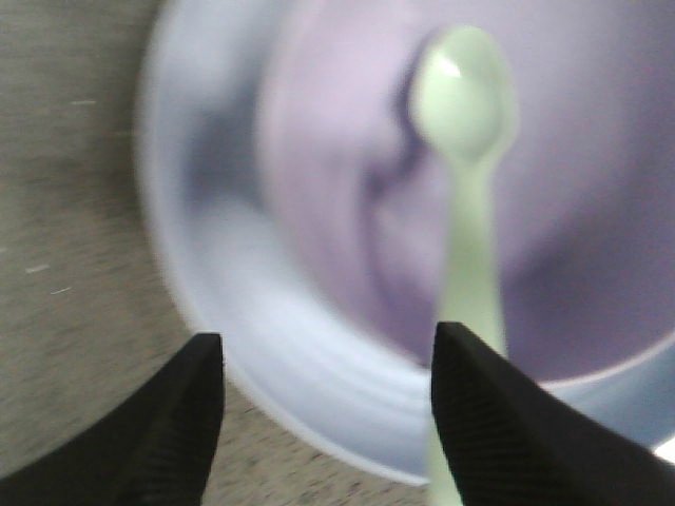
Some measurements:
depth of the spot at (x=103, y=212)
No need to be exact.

21 cm.

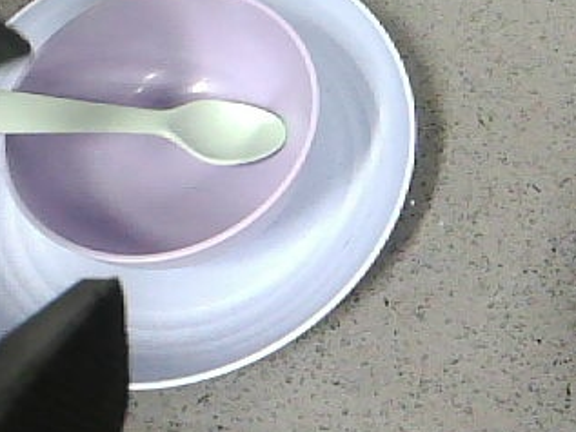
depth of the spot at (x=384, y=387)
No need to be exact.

38 cm.

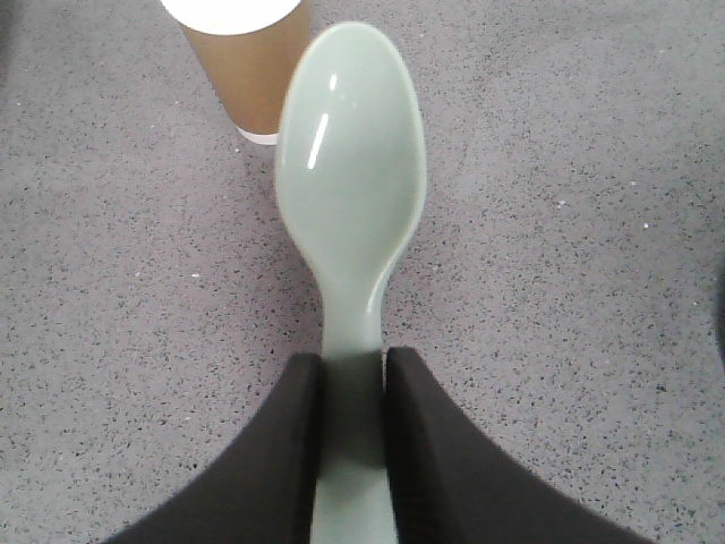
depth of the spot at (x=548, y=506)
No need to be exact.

7 cm.

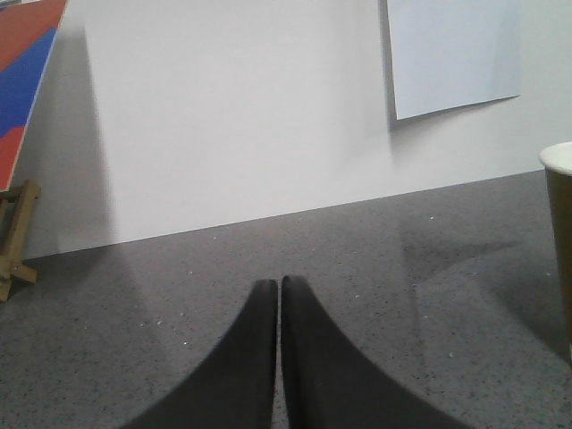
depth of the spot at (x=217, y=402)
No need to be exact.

7 cm.

